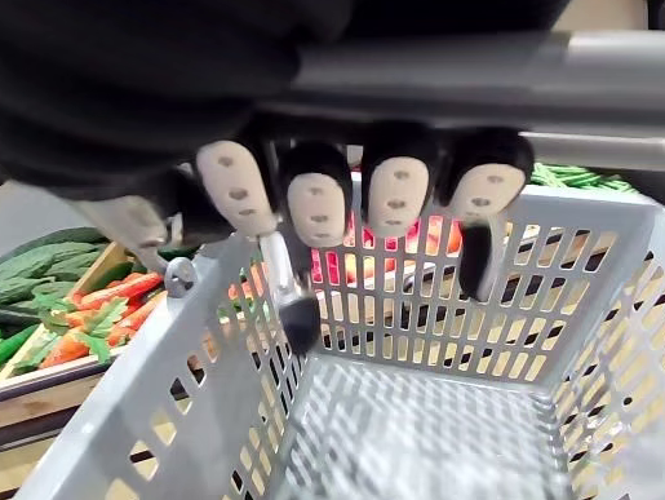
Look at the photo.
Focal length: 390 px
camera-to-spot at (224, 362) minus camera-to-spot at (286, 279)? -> roughly 3.7 cm
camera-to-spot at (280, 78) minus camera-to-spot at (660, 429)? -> roughly -13.8 cm
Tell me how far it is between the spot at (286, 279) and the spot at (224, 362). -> roughly 7.2 cm
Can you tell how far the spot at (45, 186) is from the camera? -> roughly 6.6 cm
